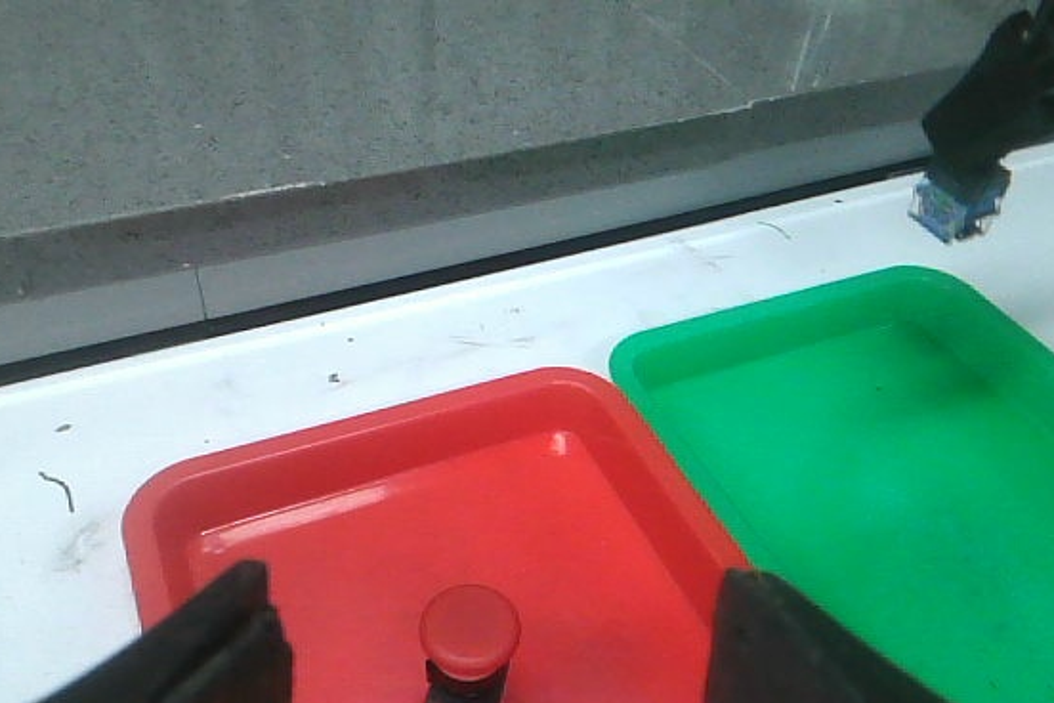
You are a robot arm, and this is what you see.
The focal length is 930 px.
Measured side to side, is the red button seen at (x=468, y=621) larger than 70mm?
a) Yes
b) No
b
